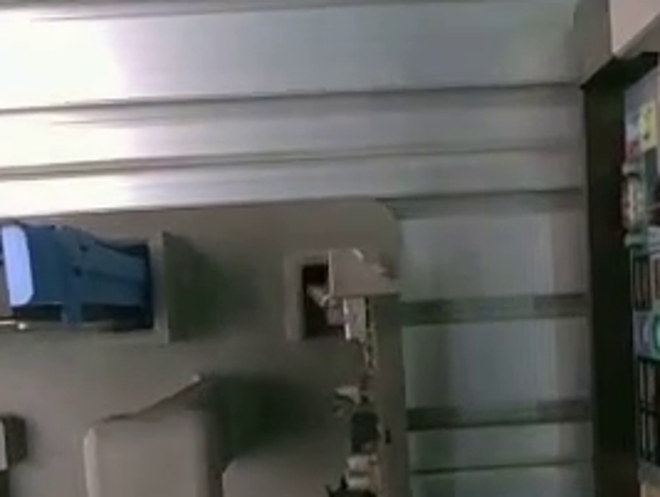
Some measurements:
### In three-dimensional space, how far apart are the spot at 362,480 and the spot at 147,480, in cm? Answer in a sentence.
That's roughly 9.0 centimetres.

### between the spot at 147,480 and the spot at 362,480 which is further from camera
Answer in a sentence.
I think the spot at 362,480.

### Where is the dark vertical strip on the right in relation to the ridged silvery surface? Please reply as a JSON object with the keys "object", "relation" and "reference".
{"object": "dark vertical strip", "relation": "next to", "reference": "ridged silvery surface"}

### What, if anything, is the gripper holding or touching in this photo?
No gripper or held object is clearly visible.

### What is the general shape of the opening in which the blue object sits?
The opening appears to be roughly rectangular.

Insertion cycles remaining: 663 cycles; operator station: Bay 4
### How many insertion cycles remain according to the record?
663 cycles

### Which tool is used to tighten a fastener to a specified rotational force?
A torque wrench

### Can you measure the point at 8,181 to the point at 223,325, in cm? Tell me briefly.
Estimated: 9.7 centimetres.

